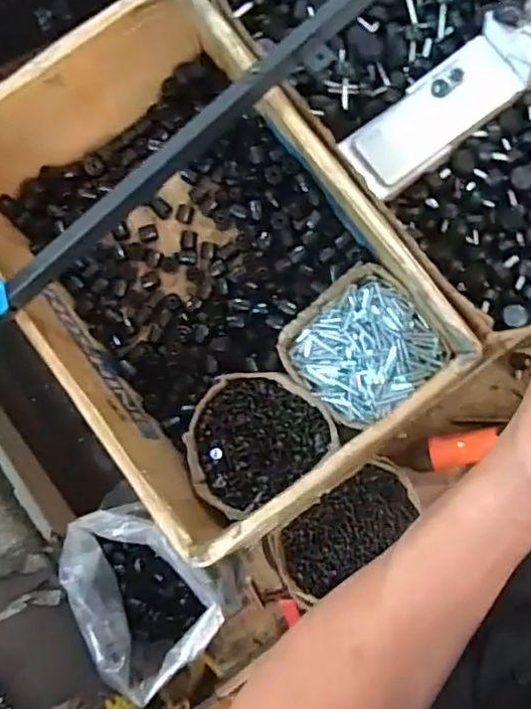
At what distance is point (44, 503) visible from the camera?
3.505ft

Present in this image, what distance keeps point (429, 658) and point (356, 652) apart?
0.04m

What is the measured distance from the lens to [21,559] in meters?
0.65

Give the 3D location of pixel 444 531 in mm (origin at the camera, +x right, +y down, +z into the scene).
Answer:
(94, 93, 313)

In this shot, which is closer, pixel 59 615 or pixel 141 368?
pixel 59 615

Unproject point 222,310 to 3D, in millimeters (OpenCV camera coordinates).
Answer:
(-50, -54, 793)

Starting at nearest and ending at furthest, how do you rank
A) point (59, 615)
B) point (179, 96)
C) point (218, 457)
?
point (59, 615) → point (218, 457) → point (179, 96)

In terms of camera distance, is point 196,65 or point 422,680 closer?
point 422,680

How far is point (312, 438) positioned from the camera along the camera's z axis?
0.69m

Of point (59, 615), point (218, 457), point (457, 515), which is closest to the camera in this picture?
point (457, 515)

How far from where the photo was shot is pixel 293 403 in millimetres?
700

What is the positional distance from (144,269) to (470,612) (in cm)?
61.2

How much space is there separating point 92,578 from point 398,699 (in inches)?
15.75

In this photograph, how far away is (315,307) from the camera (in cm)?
70.6

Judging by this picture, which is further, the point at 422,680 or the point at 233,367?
the point at 233,367

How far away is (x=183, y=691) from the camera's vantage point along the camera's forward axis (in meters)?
0.75

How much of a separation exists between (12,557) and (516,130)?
727 millimetres

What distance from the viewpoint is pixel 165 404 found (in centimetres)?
76.2

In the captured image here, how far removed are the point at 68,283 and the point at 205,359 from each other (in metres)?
0.20

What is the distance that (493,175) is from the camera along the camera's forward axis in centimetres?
70.3

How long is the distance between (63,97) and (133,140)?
0.12 m

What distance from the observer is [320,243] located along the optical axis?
758 mm

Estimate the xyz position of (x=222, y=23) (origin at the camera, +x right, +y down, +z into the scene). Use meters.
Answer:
(-0.040, -0.340, 0.663)
